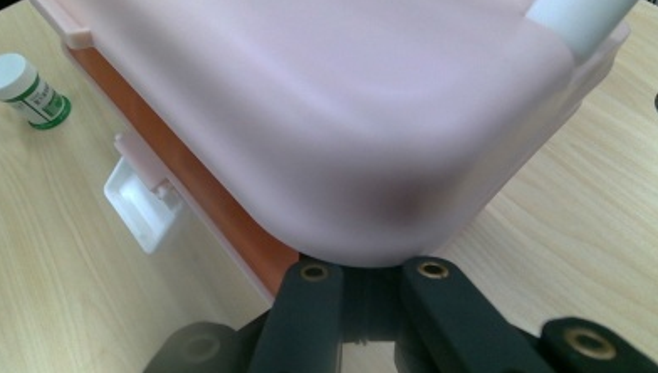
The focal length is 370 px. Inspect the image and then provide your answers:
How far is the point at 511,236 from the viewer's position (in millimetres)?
252

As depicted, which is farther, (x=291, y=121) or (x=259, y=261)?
(x=259, y=261)

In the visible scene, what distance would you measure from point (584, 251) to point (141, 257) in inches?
12.11

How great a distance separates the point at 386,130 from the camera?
68mm

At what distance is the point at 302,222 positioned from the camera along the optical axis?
0.080m

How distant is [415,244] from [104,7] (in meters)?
0.123

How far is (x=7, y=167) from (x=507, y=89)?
396 millimetres

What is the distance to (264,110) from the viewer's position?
0.075 meters

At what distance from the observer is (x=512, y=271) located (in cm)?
24.2

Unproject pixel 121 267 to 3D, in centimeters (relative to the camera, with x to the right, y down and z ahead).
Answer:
(-15.2, 6.0, 26.1)

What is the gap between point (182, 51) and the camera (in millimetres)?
87

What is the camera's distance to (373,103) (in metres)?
0.070

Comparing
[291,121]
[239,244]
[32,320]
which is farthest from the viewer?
[32,320]

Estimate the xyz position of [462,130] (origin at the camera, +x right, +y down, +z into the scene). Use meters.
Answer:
(0.025, -0.011, 0.071)

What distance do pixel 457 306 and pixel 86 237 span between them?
298mm

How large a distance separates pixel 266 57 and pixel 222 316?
20.8 centimetres

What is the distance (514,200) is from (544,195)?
22mm

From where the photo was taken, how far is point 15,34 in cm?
39.2

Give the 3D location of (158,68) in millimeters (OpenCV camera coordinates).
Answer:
(-45, -32, 96)

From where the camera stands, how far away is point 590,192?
0.262 m

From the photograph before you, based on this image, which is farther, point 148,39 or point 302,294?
point 148,39

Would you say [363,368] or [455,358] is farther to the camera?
[363,368]

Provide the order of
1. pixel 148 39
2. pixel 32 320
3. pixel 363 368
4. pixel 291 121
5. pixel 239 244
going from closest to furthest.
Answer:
1. pixel 291 121
2. pixel 148 39
3. pixel 239 244
4. pixel 363 368
5. pixel 32 320
